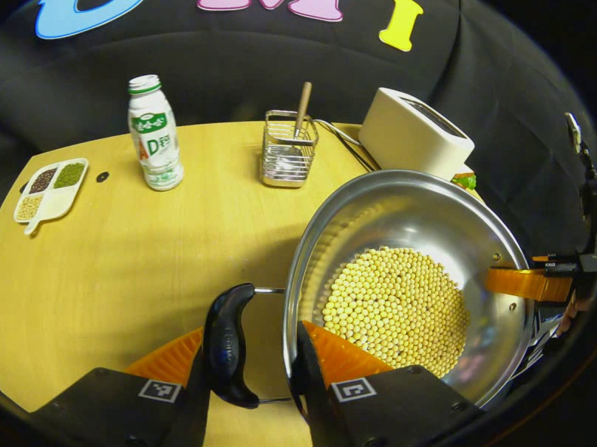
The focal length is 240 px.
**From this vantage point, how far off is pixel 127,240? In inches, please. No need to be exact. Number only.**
10

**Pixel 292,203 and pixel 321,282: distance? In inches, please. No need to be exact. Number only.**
8

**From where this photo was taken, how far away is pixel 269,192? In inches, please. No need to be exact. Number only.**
15

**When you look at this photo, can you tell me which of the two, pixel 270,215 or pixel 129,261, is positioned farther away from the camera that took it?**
pixel 270,215

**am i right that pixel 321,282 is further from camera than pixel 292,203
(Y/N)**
N

